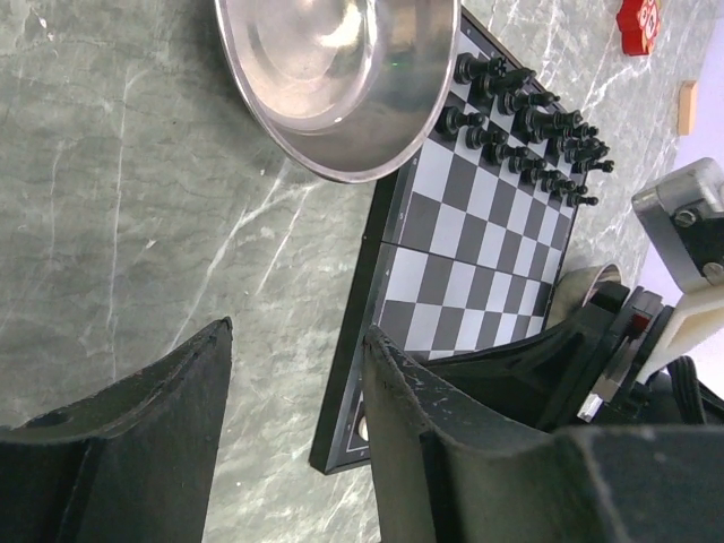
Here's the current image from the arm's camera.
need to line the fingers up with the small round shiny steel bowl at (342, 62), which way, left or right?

For alignment with the small round shiny steel bowl at (342, 62), the direction of travel is right.

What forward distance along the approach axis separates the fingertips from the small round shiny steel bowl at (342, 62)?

Measured along the approach axis, the fingertips are short of the small round shiny steel bowl at (342, 62) by 15.5 cm.

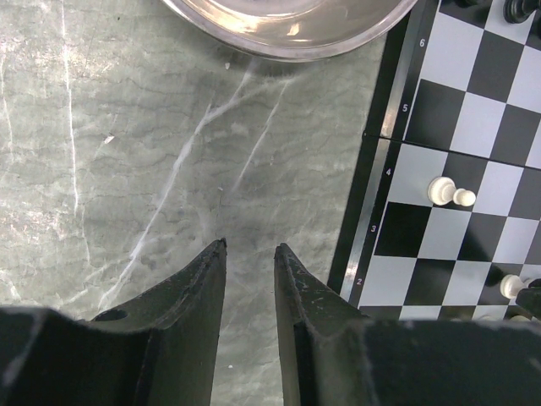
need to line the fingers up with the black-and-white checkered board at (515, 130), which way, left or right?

For alignment with the black-and-white checkered board at (515, 130), the direction of travel is right.

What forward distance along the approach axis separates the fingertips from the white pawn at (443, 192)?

Measured along the approach axis, the fingertips are short of the white pawn at (443, 192) by 5.2 cm.

